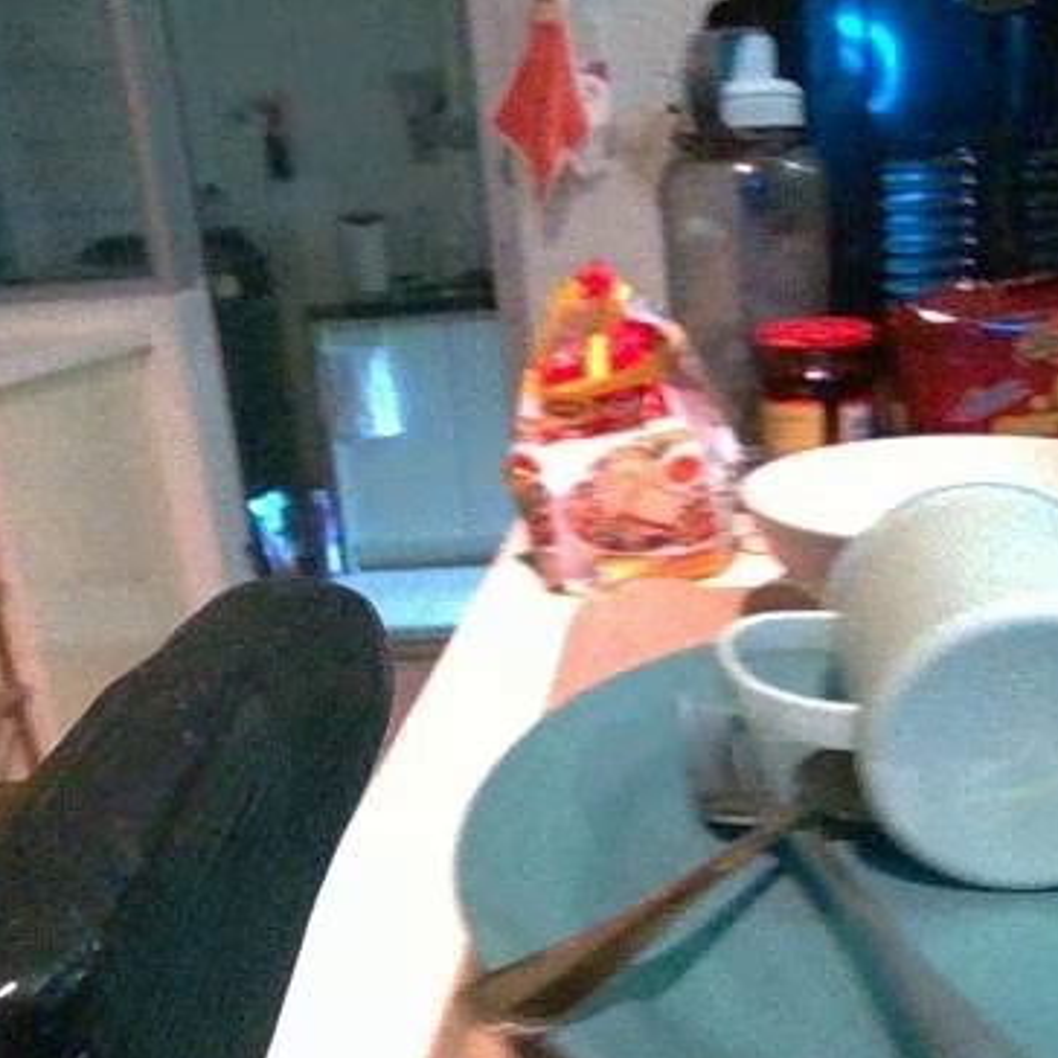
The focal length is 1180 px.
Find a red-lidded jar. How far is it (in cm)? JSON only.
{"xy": [818, 364], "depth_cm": 57.5}
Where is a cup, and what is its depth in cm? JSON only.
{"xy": [940, 664], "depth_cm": 25.6}
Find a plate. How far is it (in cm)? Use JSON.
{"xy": [745, 1033], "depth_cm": 23.3}
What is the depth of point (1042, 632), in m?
0.25
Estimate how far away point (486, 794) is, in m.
0.29
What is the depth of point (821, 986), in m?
0.25
